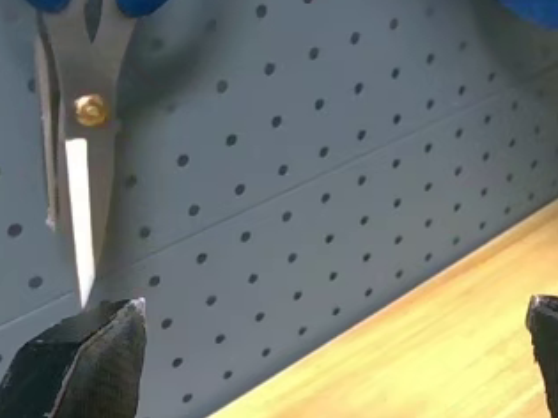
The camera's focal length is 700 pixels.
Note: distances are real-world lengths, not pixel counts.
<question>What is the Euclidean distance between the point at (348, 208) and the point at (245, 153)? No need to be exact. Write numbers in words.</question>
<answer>Eighty-one millimetres.</answer>
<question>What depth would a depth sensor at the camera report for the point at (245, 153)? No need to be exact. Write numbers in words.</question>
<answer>Three hundred twenty-two millimetres.</answer>
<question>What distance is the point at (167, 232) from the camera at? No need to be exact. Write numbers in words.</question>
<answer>Three hundred fourteen millimetres.</answer>
